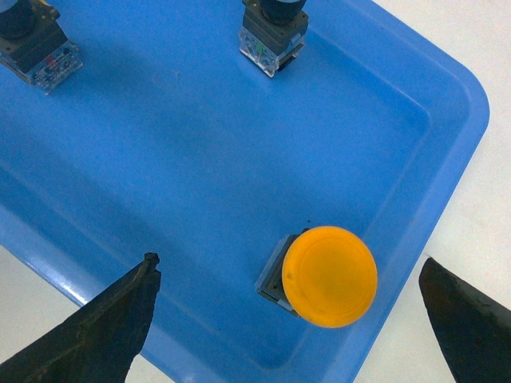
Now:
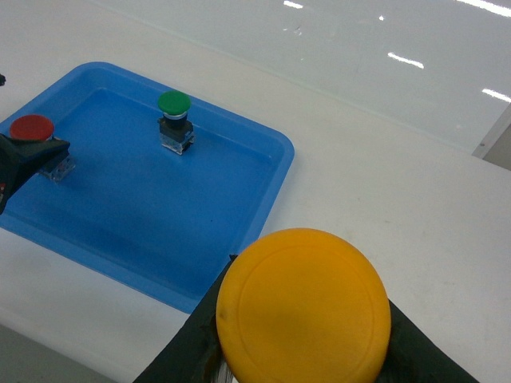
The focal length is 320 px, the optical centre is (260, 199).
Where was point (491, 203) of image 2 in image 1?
out of view
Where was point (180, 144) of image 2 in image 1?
[278, 57]
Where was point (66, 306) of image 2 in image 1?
[26, 339]
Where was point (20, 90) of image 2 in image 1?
out of view
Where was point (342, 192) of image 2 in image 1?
out of view
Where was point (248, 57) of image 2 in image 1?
out of view
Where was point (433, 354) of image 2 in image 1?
on the gripper
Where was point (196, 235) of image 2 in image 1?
[273, 246]
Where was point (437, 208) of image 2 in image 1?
out of view
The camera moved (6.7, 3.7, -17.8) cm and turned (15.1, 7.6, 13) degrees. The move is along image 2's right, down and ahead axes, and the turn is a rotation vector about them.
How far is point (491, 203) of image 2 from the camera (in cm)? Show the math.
In image 1: out of view, so can't triangulate
Depth ≈ 47.2 cm
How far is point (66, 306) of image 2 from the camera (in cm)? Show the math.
In image 1: (26, 339)
Lens distortion: small
With the camera's turn undone = (26, 339) rotated by (-15.1, -7.6, -13) degrees = (-46, 562)
Disparity in y = 562 − 306 = 256 px
Pixels from centre = 562 − 199 = 363 px
Depth = (focal length × move down − pixels from centre × move ahead) ÷ disparity = (320 × 3.7 − 363 × (-17.8)) ÷ 256 = (1184 − (-6461.4)) ÷ 256 = 7645.4 ÷ 256 = 29.9 cm
